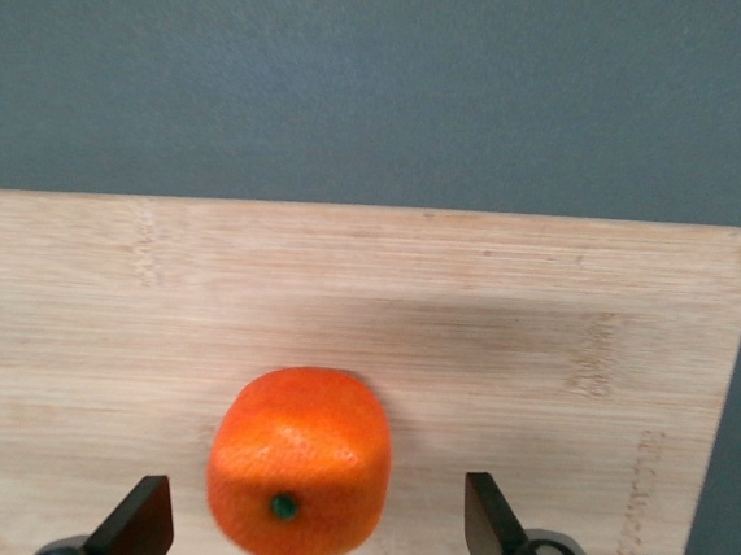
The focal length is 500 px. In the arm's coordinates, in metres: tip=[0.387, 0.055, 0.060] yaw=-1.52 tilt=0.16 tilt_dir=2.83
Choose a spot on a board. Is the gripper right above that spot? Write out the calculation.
Board: at (517, 339)
Spot straight below the gripper: (320, 506)
Error right in the picture: about 0.074 m
Error up in the picture: about 0.042 m
Picture right, in the arm's axes = (cos(yaw), sin(yaw)) = (cos(-1.52), sin(-1.52)) = (0.051, -0.999)
Picture up, in the arm's axes = (-sin(yaw), cos(yaw)) = (0.999, 0.051)
Move = error right * picture right + error up * picture up = 0.074 * (0.051, -0.999) + 0.042 * (0.999, 0.051) = (0.046, -0.072) m
Target = tip + move = (0.387, 0.055) + (0.046, -0.072) = (0.433, -0.017) m
Distance to move = sqrt(0.046^2 + (-0.072)^2) = 0.085 m
Lined up (within 0.02 m)? 0.085 >= 0.02, so no
